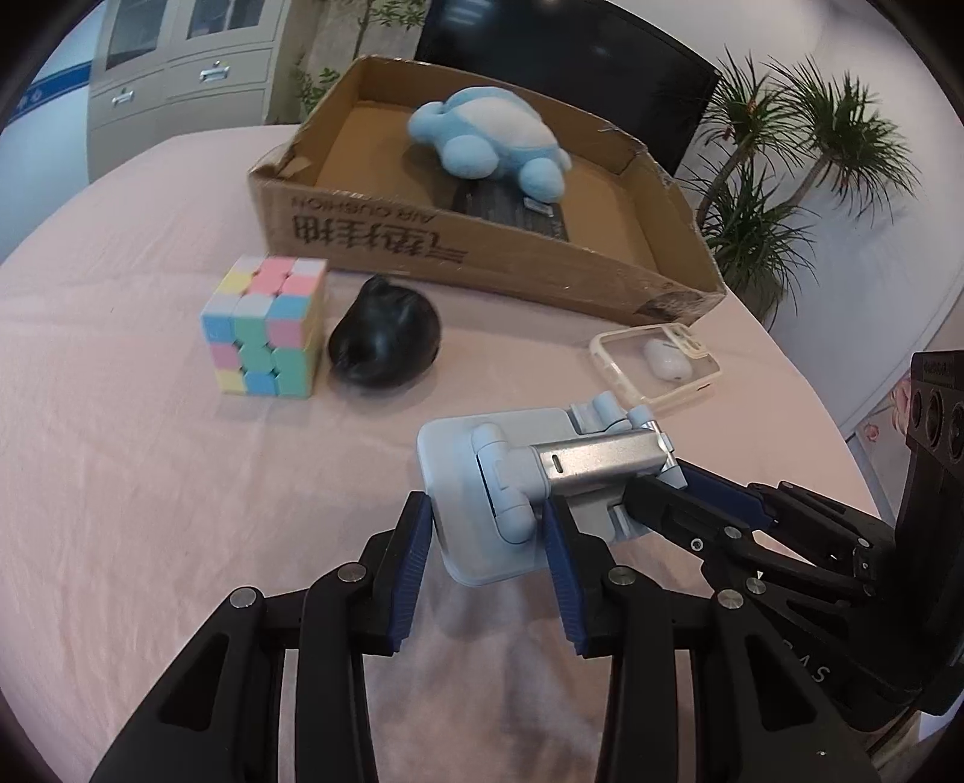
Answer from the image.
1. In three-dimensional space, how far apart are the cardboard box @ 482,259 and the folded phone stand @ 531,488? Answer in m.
The distance from the cardboard box @ 482,259 to the folded phone stand @ 531,488 is 0.174 m.
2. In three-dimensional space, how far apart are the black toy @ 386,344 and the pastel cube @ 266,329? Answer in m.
The distance from the black toy @ 386,344 to the pastel cube @ 266,329 is 0.059 m.
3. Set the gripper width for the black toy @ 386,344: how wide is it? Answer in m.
Measured across, the black toy @ 386,344 comes to 0.052 m.
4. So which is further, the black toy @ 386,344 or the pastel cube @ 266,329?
Of the black toy @ 386,344 and the pastel cube @ 266,329, the more distant from the viewpoint is the black toy.
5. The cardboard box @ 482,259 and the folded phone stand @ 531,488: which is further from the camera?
Of the cardboard box @ 482,259 and the folded phone stand @ 531,488, the one farther from the camera is the cardboard box.
